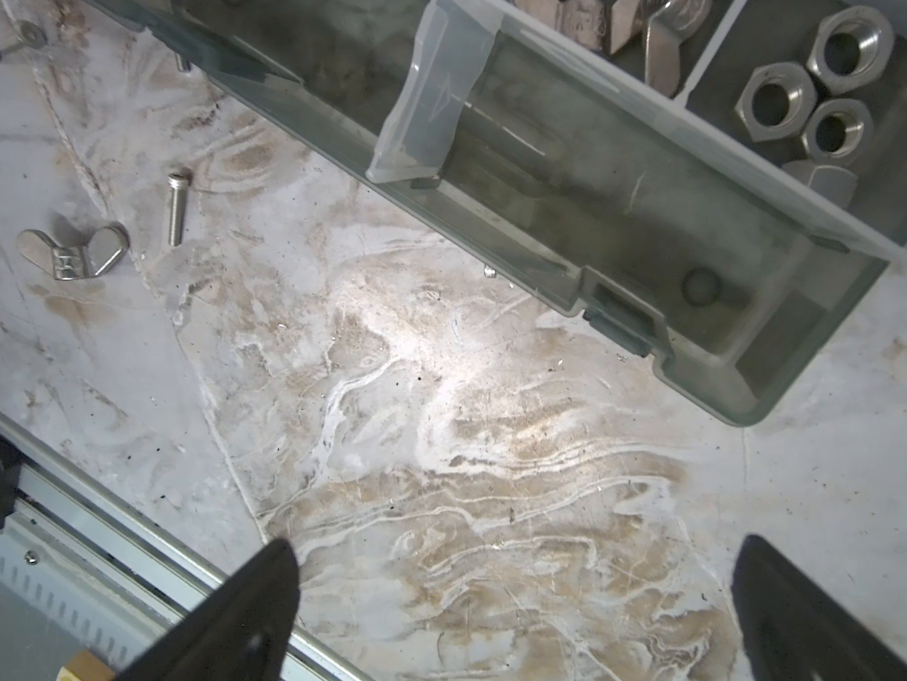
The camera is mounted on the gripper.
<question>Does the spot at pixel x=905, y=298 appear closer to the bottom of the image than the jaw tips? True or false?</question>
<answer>False.</answer>
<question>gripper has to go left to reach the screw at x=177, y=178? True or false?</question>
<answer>True.</answer>
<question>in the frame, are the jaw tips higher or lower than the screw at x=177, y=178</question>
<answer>Lower.</answer>
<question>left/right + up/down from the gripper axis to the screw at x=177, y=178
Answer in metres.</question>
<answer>Left by 0.171 m, up by 0.038 m.</answer>
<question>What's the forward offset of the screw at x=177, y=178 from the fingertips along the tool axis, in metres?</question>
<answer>About 0.172 m.</answer>
